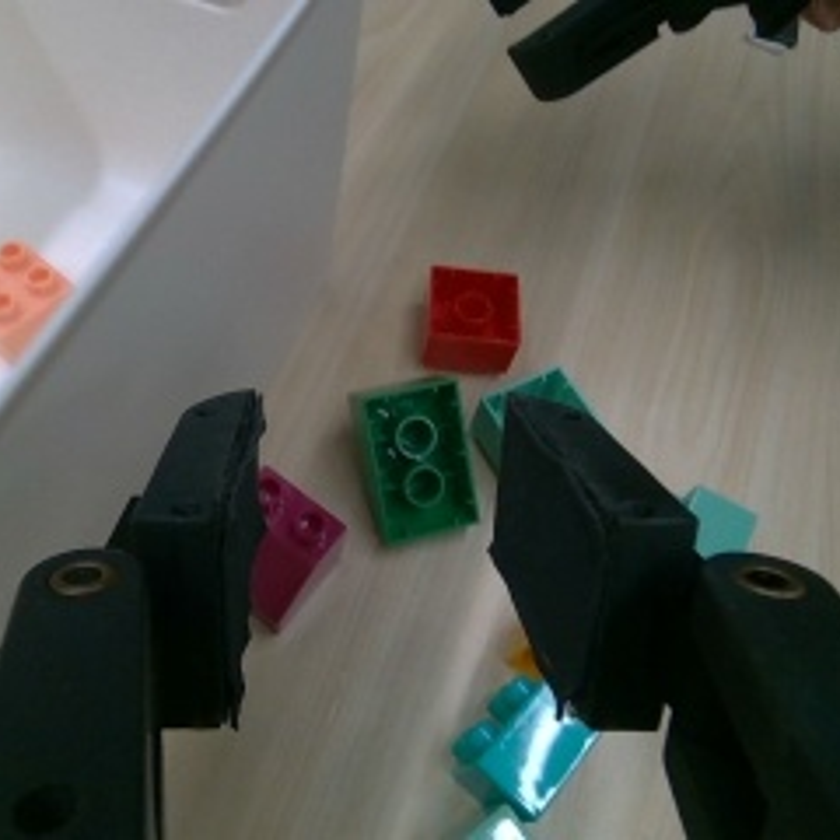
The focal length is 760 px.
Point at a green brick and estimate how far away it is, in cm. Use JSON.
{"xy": [418, 460], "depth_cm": 24.6}
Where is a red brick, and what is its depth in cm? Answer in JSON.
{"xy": [474, 316], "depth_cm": 27.7}
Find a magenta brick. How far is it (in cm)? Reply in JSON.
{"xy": [292, 544], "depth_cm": 21.6}
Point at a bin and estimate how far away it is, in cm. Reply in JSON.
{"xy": [155, 330], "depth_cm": 13.9}
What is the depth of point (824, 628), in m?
0.06
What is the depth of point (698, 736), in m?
0.07
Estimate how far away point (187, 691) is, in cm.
7.9
